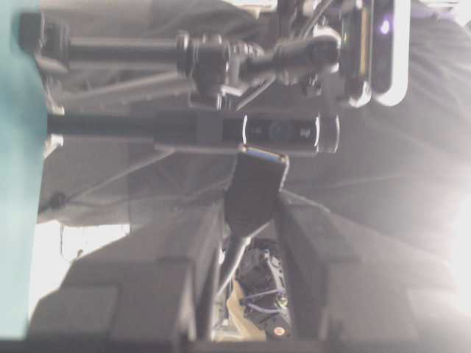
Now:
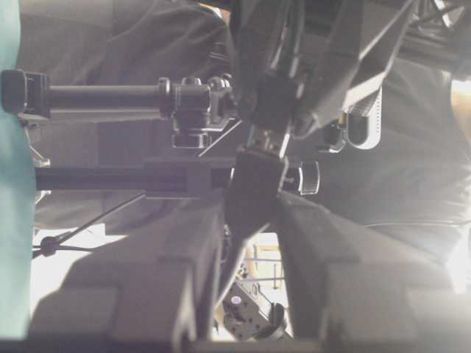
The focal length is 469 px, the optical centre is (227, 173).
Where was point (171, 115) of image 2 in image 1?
[190, 73]
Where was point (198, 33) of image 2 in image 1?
[233, 31]
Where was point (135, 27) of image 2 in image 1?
[172, 24]
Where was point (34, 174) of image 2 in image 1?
[46, 121]
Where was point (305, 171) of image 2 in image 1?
[323, 125]
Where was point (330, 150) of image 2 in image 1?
[350, 102]
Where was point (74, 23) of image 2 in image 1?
[114, 20]
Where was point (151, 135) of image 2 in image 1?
hidden
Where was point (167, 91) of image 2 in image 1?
[185, 46]
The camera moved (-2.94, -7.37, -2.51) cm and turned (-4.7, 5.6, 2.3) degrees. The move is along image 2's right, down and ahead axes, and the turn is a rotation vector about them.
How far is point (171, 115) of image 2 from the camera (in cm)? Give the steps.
Same point in image 1: (190, 73)
Lens distortion: small
With the camera's turn undone = (190, 73) rotated by (4.7, -5.6, -2.3) degrees = (137, 33)
Disparity in y = 33 - 115 = -82 px
Pixels from centre = 33 - 173 = -140 px
Depth = (focal length × move down - pixels from centre × move ahead) / disparity = (469 × (-7.37) - (-140) × (-2.51)) / (-82) = (-3456.53 - 351.4) / (-82) = -3807.93 / (-82) = 46.4 cm
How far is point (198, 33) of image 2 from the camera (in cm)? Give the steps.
Same point in image 1: (233, 31)
Lens distortion: small
With the camera's turn undone = (233, 31) rotated by (4.7, -5.6, -2.3) degrees = (180, -12)
Disparity in y = -12 - 33 = -45 px
Pixels from centre = -12 - 173 = -185 px
Depth = (focal length × move down - pixels from centre × move ahead) / disparity = (469 × (-7.37) - (-185) × (-2.51)) / (-45) = (-3456.53 - 464.35) / (-45) = -3920.88 / (-45) = 87.1 cm
